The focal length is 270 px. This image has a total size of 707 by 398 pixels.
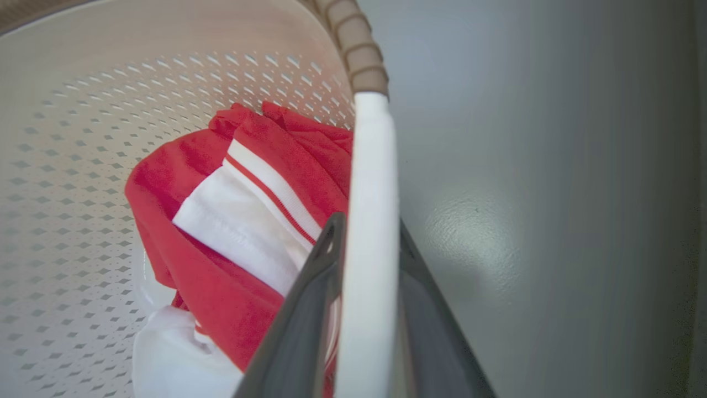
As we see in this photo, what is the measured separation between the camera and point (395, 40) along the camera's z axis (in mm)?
220

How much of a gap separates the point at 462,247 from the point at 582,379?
10.6cm

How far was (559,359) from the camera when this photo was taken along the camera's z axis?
0.537ft

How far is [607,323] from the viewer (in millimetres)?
161

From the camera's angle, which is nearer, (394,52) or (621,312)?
(621,312)

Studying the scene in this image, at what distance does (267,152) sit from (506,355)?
0.650ft

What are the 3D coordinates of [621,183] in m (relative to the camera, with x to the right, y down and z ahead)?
(0.168, -0.010, 0.163)

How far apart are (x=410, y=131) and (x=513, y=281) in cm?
12.8

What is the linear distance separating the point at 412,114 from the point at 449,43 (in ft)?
0.205

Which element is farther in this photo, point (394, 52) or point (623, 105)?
point (394, 52)

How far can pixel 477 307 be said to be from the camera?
0.595 feet

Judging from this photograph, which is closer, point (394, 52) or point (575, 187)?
point (575, 187)

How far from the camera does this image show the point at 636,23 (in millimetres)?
170

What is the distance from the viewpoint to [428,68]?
0.692 feet

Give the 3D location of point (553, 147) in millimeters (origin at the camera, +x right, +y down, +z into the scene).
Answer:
(135, -34, 178)

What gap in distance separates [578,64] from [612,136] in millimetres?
55

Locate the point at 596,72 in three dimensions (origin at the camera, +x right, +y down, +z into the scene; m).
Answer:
(0.165, -0.085, 0.175)

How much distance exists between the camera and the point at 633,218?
161 millimetres

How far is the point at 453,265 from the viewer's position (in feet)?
0.618

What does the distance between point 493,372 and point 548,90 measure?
0.194 m

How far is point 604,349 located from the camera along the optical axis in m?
0.161
